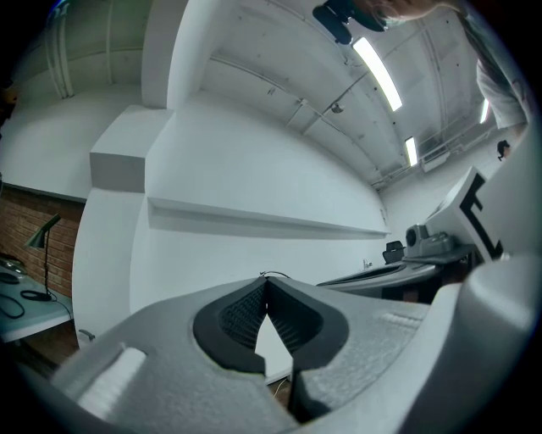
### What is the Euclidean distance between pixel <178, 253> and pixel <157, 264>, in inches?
5.7 in

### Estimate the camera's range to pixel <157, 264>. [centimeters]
59.8 cm

